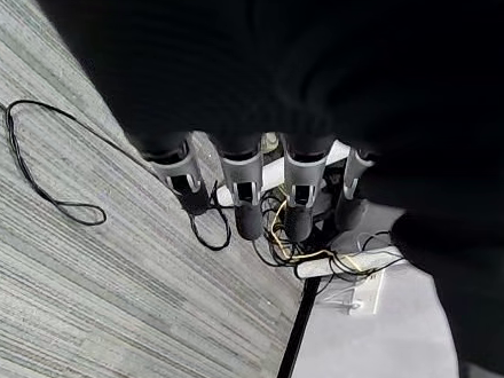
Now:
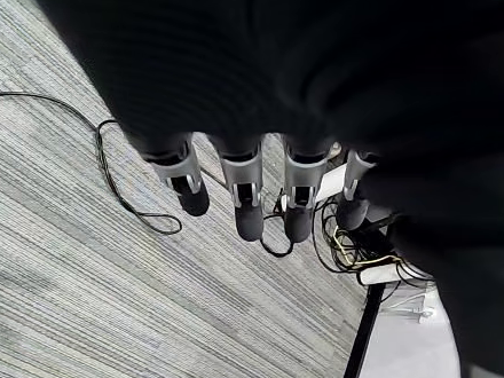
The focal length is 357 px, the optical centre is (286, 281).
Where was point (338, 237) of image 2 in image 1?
[276, 231]
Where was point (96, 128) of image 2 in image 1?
[6, 108]
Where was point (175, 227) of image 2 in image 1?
[99, 217]
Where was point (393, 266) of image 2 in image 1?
[326, 260]
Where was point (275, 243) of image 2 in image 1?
[211, 236]
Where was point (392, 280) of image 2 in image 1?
[326, 273]
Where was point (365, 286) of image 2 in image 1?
[302, 280]
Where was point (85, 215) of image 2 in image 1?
out of view
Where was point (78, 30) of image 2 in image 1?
on the gripper
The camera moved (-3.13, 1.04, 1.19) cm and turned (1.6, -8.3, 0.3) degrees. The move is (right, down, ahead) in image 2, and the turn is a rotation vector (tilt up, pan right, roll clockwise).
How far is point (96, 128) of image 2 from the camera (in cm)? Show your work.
In image 1: (6, 108)
Lens distortion: small
Corrected for the turn = (6, 108) rotated by (-1.6, 8.3, -0.3) degrees = (83, 137)
Shift in x = 83 − 96 = -13 px
Pixels from centre = 83 − 286 = -203 px
Depth = (focal length × move right − pixels from centre × move ahead) ÷ shift = (357 × (-3.13) − (-203) × 1.19) ÷ (-13) = (-1117.41 − (-241.57)) ÷ (-13) = -875.84 ÷ (-13) = 67.4 cm
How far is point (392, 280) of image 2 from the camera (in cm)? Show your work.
In image 1: (326, 273)
Lens distortion: small
Corrected for the turn = (326, 273) rotated by (-1.6, 8.3, -0.3) degrees = (380, 283)
Shift in x = 380 − 392 = -12 px
Pixels from centre = 380 − 286 = 94 px
Depth = (focal length × move right − pixels from centre × move ahead) ÷ shift = (357 × (-3.13) − 94 × 1.19) ÷ (-12) = (-1117.41 − 111.86) ÷ (-12) = -1229.27 ÷ (-12) = 102.4 cm
